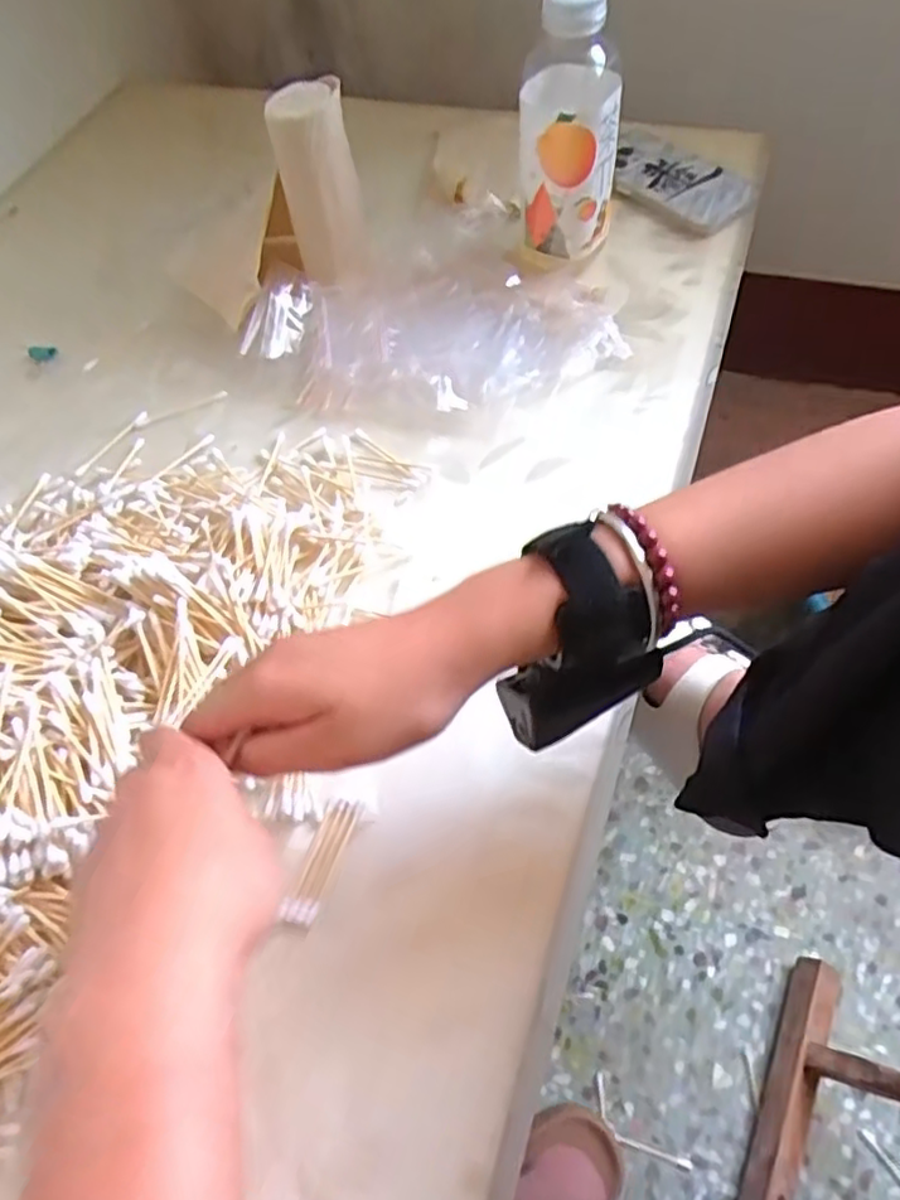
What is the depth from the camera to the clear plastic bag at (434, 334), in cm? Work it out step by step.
Opposite edges: (241, 354), (620, 334)
Actual size across the line of sight ≈ 27.4 cm
Apparent size = sqrt((620 - 241)^2 + (354 - 334)^2) = 380 px
Focal length ≈ 770 px
Distance from the camera = focal length * actual size / apparent size = 770 * 27.4 / 380 = 55.5 cm
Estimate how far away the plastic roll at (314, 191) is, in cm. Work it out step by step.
Opposite edges: (298, 81), (337, 282)
Actual size across the line of sight ≈ 14.4 cm
Apparent size = sqrt((337 - 298)^2 + (282 - 81)^2) = 205 px
Distance from the camera = focal length * actual size / apparent size = 770 * 14.4 / 205 = 54.1 cm
